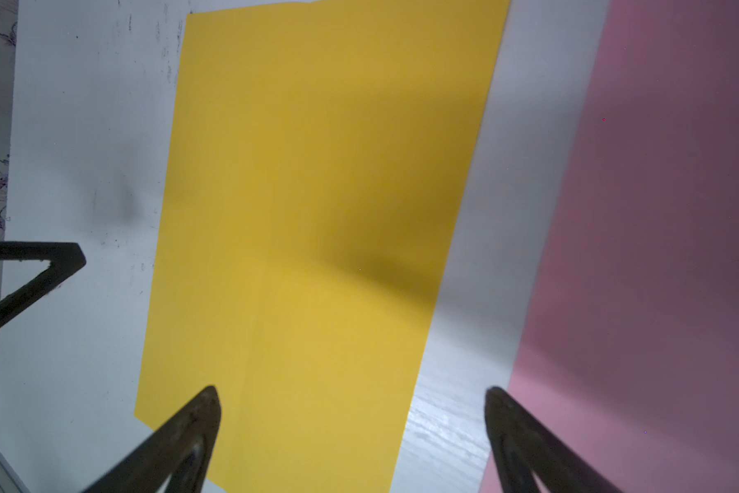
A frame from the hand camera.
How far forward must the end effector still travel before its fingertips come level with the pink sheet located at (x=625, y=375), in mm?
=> 13
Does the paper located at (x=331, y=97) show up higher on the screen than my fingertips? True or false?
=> True
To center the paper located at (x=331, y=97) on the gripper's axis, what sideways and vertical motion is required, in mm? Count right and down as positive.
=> (-10, -87)
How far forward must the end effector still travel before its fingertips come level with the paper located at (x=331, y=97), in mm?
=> 111
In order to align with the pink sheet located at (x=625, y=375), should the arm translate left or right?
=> right
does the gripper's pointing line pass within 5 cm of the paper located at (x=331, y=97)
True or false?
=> False
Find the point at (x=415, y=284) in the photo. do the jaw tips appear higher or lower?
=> Lower
